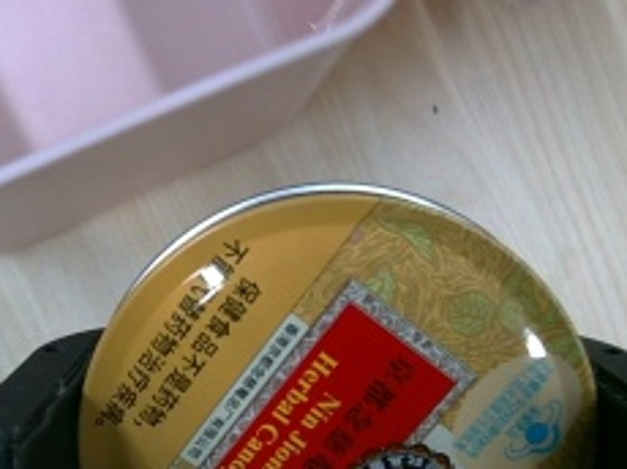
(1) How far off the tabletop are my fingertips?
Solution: ~0.136 m.
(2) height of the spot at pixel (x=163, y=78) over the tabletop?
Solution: ~0.000 m.
